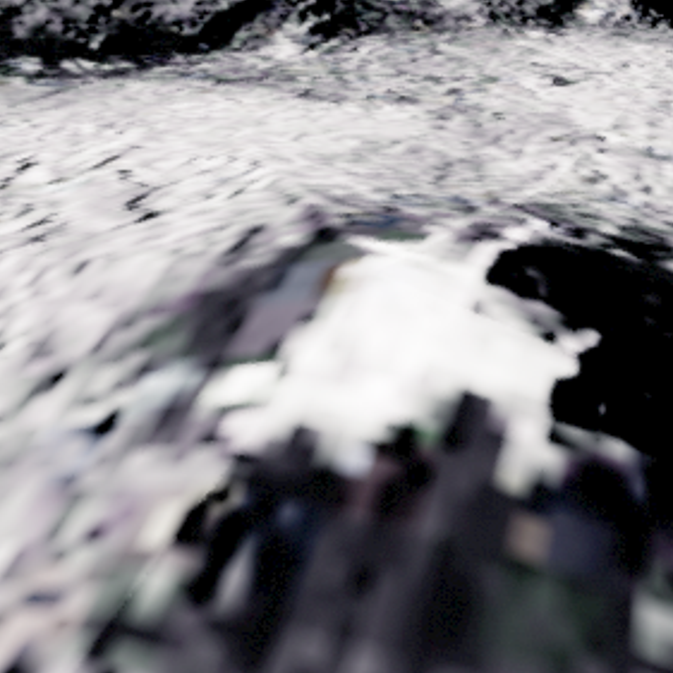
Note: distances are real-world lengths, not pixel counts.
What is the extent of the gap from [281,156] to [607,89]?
0.82 metres

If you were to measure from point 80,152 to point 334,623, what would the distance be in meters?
1.08

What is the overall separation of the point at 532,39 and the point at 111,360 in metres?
1.72

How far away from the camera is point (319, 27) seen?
214 centimetres

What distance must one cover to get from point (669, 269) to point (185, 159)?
0.76 metres

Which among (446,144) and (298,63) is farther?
(298,63)

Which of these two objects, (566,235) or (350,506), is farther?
(566,235)

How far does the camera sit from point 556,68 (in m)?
1.76

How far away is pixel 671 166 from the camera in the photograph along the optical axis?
121 centimetres

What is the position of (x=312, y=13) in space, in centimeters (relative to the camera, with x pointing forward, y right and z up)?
(218, -5, 88)

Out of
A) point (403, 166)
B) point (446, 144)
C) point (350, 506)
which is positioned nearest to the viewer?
point (350, 506)

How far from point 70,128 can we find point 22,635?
3.83 feet

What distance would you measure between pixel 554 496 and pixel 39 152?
113cm

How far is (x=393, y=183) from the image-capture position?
3.38 ft

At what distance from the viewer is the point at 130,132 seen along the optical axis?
1.41 metres

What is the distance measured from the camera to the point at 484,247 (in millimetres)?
759

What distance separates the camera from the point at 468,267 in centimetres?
69

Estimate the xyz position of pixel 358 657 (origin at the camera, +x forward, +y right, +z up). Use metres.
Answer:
(0.42, 0.01, -0.18)

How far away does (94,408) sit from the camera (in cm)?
63

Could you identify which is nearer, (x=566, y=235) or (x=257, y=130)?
(x=566, y=235)

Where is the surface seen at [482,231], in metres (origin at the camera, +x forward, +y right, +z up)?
(0.82, 0.16, 0.11)

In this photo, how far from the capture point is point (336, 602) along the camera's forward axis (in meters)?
0.44

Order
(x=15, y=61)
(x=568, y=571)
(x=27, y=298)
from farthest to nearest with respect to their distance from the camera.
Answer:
(x=15, y=61)
(x=27, y=298)
(x=568, y=571)
